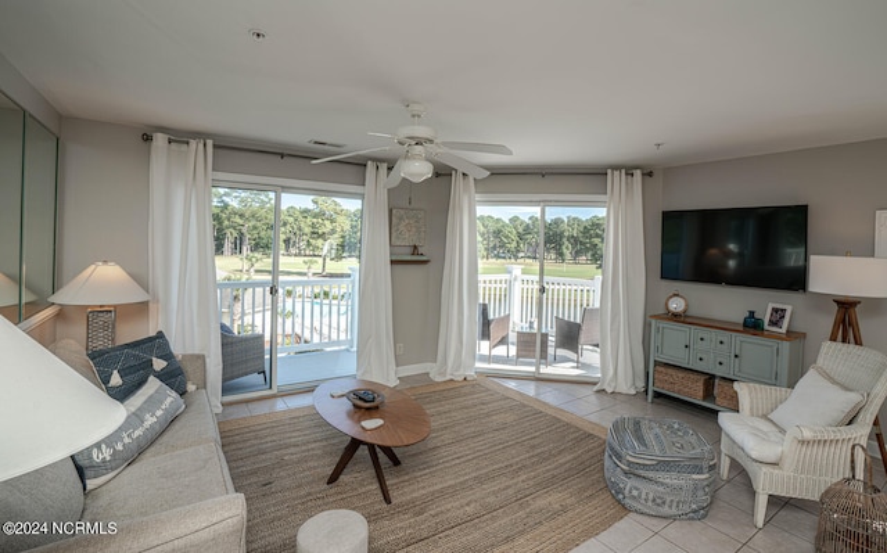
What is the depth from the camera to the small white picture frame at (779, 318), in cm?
377.5
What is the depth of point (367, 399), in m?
2.906
